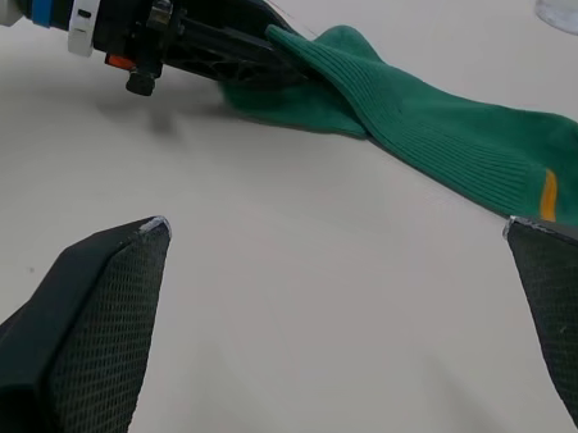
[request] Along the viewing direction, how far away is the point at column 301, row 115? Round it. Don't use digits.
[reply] Twenty-eight centimetres
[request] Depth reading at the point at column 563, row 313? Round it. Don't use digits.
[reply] Eight centimetres
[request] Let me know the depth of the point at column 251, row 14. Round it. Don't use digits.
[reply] Twenty-five centimetres
